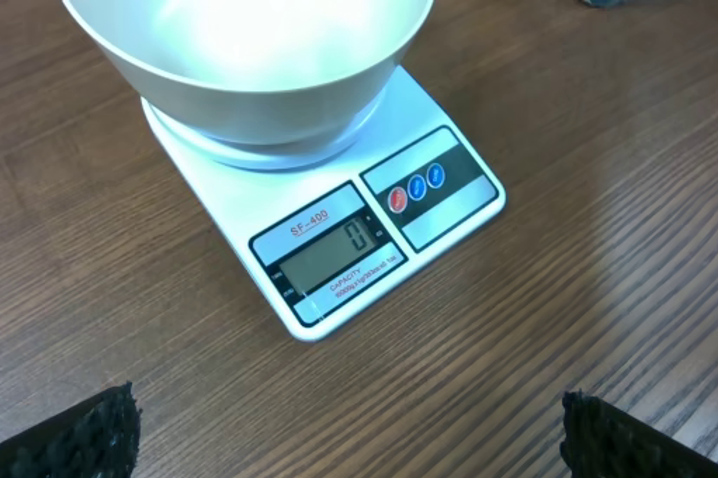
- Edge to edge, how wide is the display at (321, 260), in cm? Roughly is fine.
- Just about 2 centimeters.
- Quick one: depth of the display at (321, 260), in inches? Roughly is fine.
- Depth: 9 inches.
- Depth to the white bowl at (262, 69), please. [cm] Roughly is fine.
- Maybe 26 centimeters.
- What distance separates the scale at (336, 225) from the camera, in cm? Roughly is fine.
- Somewhere near 25 centimeters.
